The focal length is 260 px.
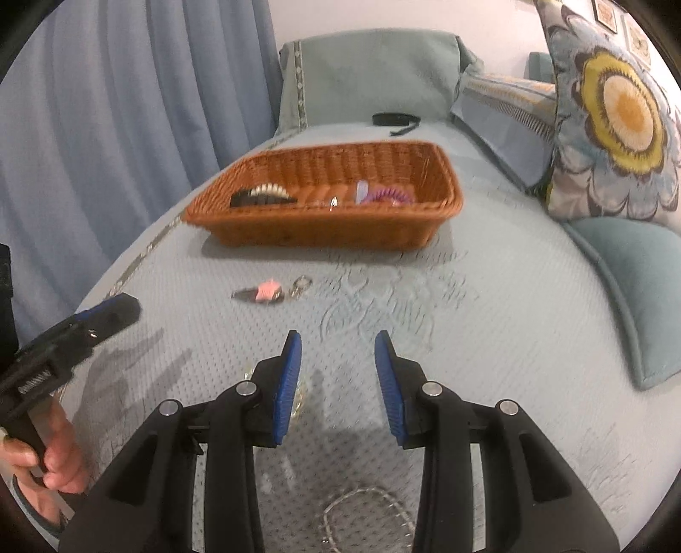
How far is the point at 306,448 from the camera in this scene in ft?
0.43

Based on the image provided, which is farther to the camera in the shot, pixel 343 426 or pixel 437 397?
pixel 343 426

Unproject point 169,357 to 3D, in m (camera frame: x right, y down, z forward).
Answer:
(-0.150, 0.072, 0.188)

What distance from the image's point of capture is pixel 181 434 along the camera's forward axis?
5.4 centimetres

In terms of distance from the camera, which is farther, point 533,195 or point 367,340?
point 533,195

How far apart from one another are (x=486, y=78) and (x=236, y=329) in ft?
3.21

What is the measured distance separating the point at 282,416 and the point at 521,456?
0.231ft

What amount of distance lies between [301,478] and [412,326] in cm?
12.9

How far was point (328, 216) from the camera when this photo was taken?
0.662ft

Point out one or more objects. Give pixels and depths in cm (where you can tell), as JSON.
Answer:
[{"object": "orange woven wicker basket", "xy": [324, 232], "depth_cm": 23.6}, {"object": "pale blue quilted bedspread", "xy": [490, 306], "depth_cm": 19.0}, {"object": "purple coil band", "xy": [390, 195]}]

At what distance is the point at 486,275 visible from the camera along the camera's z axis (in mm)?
217

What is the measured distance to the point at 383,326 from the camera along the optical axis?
0.619ft

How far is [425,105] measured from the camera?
33.42 inches

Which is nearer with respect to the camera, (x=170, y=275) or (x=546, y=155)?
(x=170, y=275)

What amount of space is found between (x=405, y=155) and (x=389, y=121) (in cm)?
65.7

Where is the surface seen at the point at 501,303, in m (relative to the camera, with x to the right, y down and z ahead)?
(0.137, 0.023, 0.192)

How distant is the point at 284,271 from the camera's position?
0.25 metres

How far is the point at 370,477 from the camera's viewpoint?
0.11m
